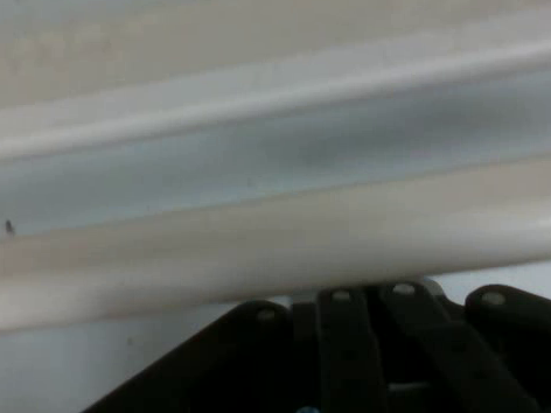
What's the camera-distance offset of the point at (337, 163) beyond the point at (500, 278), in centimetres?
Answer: 4.8 cm
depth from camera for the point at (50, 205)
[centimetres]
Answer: 29.8 cm
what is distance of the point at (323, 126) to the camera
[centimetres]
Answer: 30.9 cm
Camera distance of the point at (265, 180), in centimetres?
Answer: 31.0 cm
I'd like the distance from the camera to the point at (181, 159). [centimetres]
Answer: 29.3 cm
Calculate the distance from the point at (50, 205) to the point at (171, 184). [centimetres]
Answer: 5.3 cm
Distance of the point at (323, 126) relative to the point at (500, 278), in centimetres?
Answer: 9.7 cm
